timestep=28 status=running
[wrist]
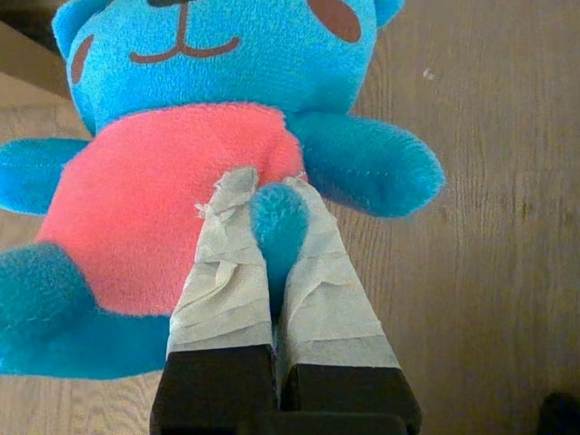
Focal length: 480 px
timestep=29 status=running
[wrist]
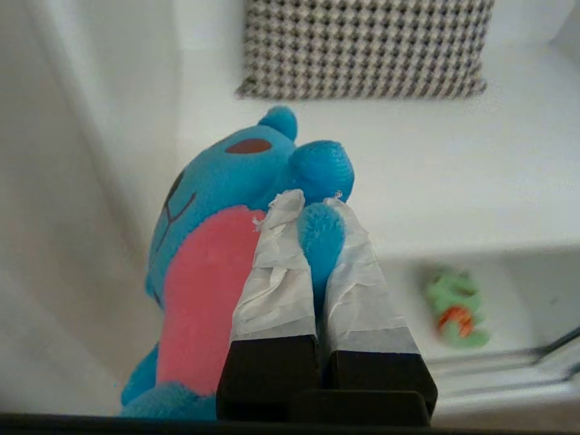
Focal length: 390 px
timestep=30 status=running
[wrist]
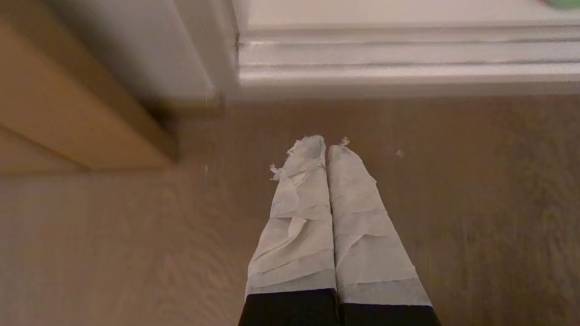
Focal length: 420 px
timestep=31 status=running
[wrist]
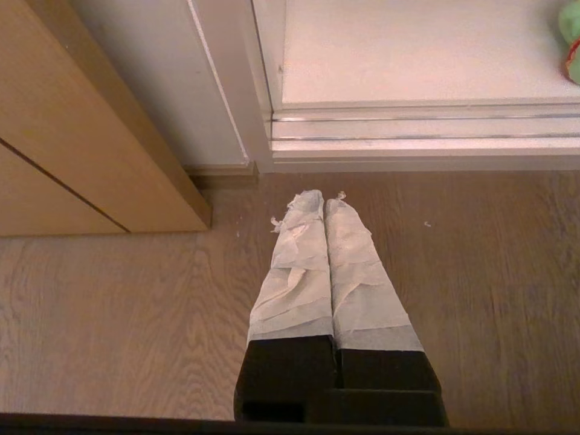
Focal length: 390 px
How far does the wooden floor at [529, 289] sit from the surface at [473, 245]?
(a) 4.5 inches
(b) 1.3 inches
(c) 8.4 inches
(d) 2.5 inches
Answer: a
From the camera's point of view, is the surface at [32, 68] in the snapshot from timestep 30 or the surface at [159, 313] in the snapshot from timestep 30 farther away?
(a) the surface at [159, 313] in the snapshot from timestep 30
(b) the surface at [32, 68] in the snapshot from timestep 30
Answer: a
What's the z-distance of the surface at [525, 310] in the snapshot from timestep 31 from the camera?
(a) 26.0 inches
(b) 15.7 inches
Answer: a
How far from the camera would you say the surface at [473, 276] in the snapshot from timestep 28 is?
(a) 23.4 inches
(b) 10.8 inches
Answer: a
